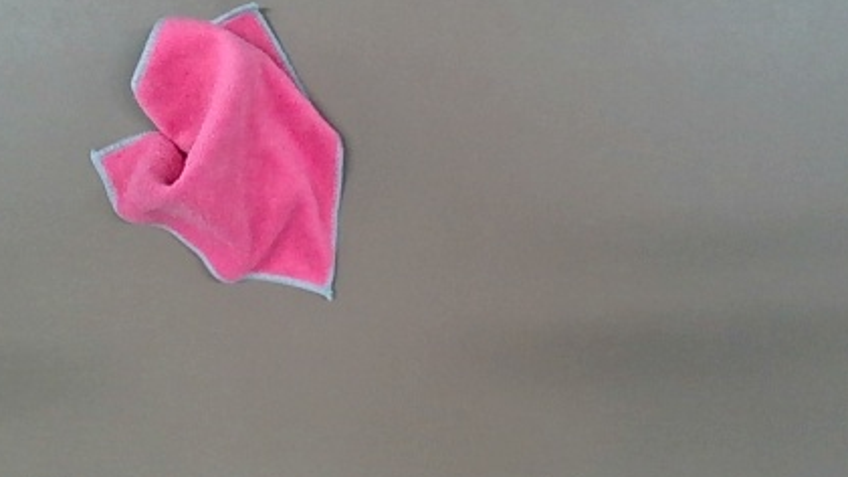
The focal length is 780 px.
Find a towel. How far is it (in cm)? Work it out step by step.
Pixel: (235, 172)
Edge pixels: (208, 270), (228, 12)
Size in the image = √((228 - 208)² + (270 - 12)²) = 259 px
True size ≈ 18.9 cm
Distance = focal length × true size / size in the image = 780 × 18.9 / 259 = 56.9 cm
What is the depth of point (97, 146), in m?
0.58
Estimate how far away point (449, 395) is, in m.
0.61
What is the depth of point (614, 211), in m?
0.58
